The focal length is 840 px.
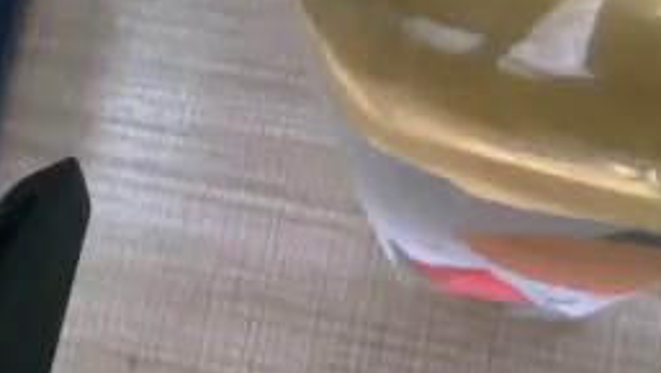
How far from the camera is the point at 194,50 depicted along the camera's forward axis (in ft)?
0.766

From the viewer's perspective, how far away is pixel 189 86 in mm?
231

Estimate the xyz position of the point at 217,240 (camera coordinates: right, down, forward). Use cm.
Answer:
(-2.9, 1.4, 22.0)

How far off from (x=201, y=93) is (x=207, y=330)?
0.210ft

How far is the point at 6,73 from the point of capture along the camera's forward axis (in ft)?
0.772

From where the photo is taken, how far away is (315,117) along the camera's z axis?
0.742 ft

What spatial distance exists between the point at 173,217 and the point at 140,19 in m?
0.058

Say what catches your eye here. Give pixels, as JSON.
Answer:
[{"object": "bottle", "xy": [657, 50]}]

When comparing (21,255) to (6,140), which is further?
(6,140)

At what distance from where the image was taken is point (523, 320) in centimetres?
21.0

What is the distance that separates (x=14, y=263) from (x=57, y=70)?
15.0cm

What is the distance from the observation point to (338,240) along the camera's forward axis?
0.218 metres

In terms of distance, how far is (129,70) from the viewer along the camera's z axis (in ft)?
0.765

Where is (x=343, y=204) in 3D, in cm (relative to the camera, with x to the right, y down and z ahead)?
(0.3, 0.5, 22.0)

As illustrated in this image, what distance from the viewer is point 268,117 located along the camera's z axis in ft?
0.745

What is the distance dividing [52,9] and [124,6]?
0.020 meters
